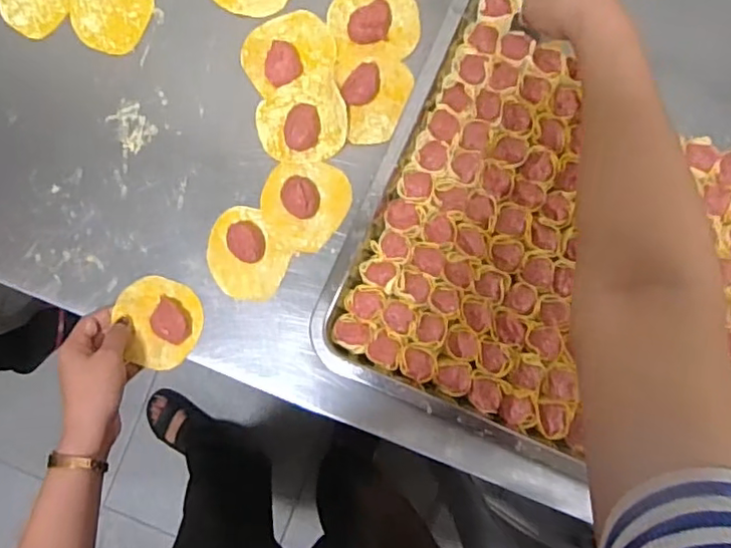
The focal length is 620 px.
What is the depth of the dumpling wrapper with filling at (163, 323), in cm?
56.8
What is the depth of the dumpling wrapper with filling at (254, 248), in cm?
57.3
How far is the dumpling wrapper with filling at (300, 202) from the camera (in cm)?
57.0
